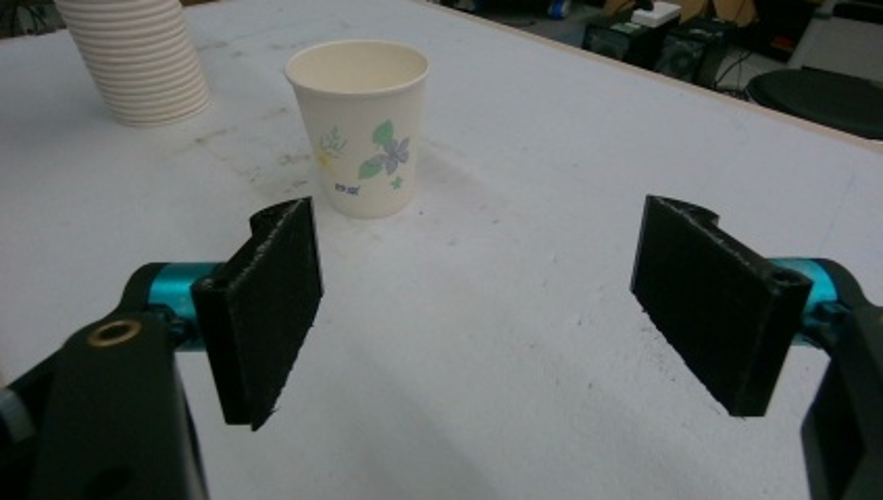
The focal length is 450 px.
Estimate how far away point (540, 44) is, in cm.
49.4
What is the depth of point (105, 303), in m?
0.214
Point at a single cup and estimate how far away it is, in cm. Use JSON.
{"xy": [361, 126], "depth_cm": 21.9}
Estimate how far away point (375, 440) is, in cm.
17.0
